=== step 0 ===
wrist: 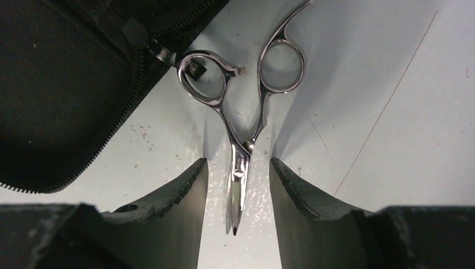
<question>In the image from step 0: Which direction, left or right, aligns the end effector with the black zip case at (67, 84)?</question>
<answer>left</answer>
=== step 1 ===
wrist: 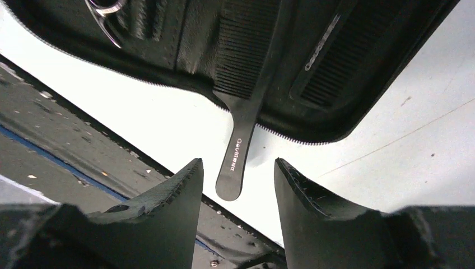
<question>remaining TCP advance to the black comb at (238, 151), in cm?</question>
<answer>about 1.8 centimetres</answer>
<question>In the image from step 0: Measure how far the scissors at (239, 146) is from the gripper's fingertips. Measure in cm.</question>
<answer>about 1.3 centimetres</answer>
